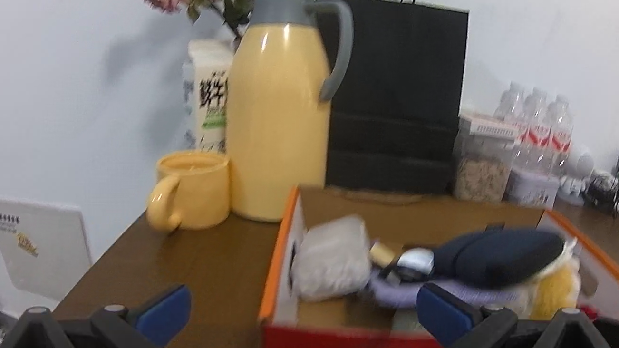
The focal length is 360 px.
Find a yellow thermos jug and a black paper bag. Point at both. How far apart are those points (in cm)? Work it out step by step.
Yellow thermos jug: at (279, 110), depth: about 41.6 cm
Black paper bag: at (398, 91), depth: about 54.2 cm
Difference across the image: about 19.4 cm
Depth difference = 54.2 - 41.6 = 12.6 cm
Total distance = sqrt(difference across the image^2 + depth difference^2) = sqrt(19.4^2 + 12.6^2) = 23.1 cm
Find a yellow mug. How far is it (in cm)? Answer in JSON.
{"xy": [193, 191], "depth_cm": 41.1}
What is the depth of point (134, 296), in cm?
29.9
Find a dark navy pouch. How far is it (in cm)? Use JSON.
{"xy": [498, 257], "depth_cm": 21.3}
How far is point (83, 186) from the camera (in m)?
0.755
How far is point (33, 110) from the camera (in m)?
0.685
